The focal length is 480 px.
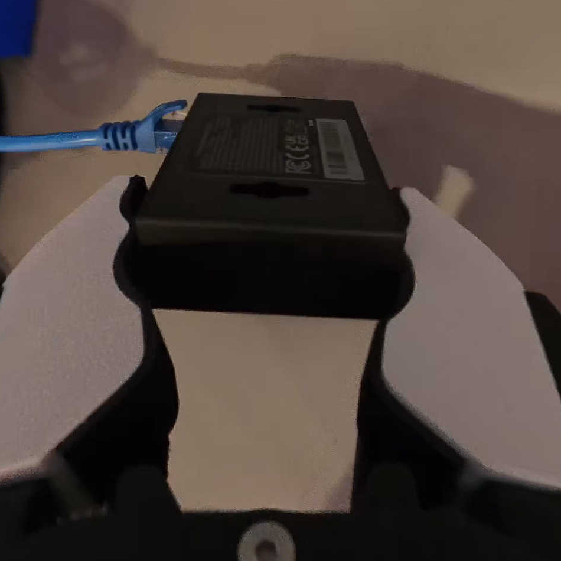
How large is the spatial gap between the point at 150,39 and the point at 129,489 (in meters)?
0.231

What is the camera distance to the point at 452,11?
0.145 m

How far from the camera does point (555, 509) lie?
0.061 meters

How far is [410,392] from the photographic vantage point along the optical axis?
0.239ft

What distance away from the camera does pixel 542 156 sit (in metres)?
0.146

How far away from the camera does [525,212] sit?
155 millimetres

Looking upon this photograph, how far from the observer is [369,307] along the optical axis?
0.341ft

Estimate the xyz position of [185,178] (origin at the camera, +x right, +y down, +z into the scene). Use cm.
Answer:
(-2.1, -2.3, 10.3)

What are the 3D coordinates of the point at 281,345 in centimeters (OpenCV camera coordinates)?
(0.0, 3.1, 24.7)

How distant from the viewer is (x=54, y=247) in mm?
95

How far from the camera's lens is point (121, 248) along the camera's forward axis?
9.6 centimetres

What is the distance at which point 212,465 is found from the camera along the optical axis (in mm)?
323

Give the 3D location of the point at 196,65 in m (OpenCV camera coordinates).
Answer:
(-0.041, -0.105, 0.217)
